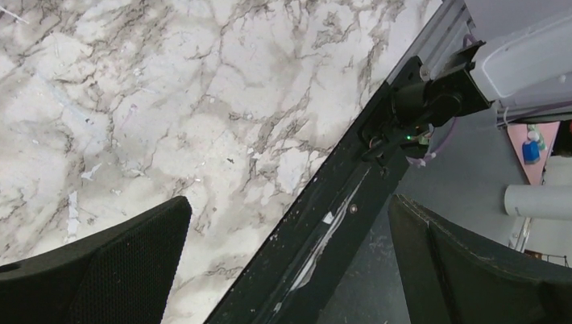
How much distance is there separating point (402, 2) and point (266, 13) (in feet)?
0.912

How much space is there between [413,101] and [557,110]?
15.64 inches

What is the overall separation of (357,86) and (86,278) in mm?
454

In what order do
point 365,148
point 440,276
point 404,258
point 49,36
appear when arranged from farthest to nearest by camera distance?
1. point 365,148
2. point 49,36
3. point 404,258
4. point 440,276

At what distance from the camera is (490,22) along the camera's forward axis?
0.657 m

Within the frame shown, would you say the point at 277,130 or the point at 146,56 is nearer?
the point at 146,56

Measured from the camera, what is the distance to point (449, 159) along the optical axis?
62.1 centimetres

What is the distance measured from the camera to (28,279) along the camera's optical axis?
0.221 ft

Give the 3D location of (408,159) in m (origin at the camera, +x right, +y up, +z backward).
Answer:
(0.197, 0.005, -0.549)

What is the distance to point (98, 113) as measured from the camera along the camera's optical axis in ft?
0.999

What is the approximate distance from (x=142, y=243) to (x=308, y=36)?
1.269 ft

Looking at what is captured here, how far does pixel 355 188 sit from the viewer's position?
1.568 ft

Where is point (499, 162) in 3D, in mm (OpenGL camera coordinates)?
(473, -1, -741)

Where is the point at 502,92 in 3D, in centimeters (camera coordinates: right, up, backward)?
(25.2, 8.1, -39.0)

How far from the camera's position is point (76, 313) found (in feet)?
0.256

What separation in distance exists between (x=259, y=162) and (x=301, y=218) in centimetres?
9.1

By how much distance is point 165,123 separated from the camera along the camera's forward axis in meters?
0.337

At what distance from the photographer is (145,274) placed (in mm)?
110

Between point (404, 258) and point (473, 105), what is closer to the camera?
point (404, 258)

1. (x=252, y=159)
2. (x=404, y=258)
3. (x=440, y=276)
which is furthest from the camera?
(x=252, y=159)

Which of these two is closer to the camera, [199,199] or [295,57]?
[199,199]

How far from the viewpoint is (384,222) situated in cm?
51.1

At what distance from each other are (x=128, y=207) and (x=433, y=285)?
0.929 feet
